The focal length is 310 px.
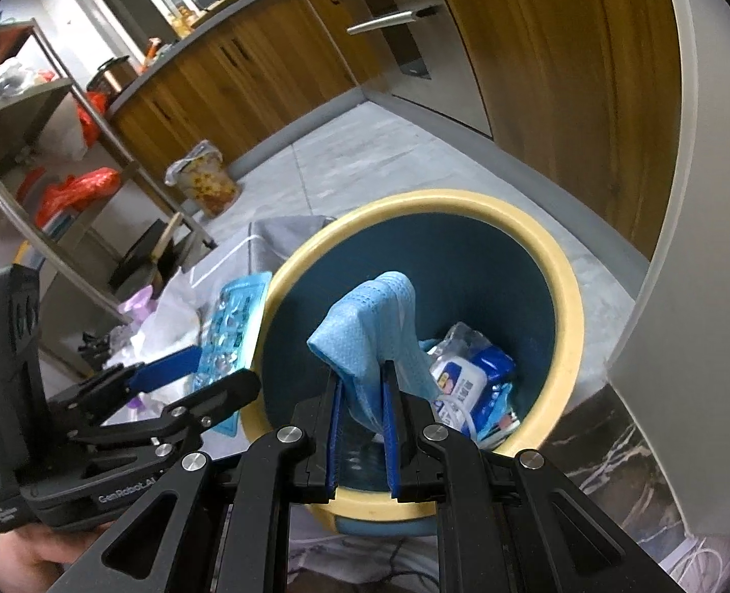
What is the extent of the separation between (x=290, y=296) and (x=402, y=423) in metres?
0.222

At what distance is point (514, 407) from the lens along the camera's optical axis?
1.059 feet

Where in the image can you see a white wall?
(710, 215)

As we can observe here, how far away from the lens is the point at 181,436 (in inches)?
3.90

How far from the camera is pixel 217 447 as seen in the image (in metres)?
0.239

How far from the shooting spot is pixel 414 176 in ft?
2.503

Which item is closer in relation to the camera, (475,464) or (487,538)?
(487,538)

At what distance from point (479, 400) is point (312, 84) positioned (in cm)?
148.4

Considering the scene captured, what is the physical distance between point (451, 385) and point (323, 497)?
300 mm

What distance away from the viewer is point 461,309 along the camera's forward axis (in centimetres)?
35.3

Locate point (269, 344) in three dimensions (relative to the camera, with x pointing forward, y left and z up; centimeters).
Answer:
(26.5, 8.4, -4.2)

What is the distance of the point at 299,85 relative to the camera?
121.1cm

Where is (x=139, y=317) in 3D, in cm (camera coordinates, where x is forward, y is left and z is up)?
(35.4, 31.3, -2.9)

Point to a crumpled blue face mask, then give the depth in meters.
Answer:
[379, 317], 0.125 meters

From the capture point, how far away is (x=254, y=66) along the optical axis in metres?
1.080

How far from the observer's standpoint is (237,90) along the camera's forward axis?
3.717 feet

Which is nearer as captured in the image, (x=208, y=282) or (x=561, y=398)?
(x=561, y=398)

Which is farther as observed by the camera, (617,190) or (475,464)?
(617,190)

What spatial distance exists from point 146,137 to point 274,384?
1.565 metres

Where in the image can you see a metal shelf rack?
(32, 236)
